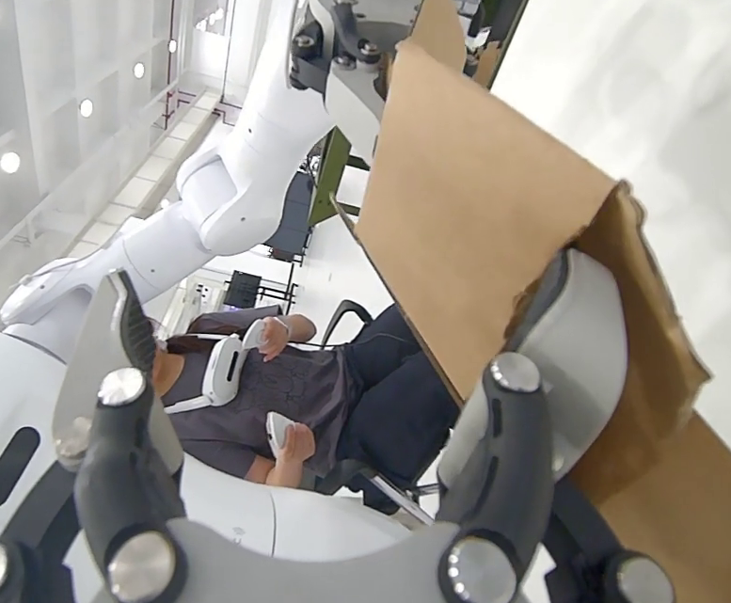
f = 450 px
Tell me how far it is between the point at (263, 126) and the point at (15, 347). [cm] 34.2 centimeters
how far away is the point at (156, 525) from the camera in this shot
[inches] 2.5 inches
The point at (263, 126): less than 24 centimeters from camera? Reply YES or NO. NO
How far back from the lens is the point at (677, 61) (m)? 0.313 meters
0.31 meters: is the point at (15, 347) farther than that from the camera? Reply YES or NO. YES
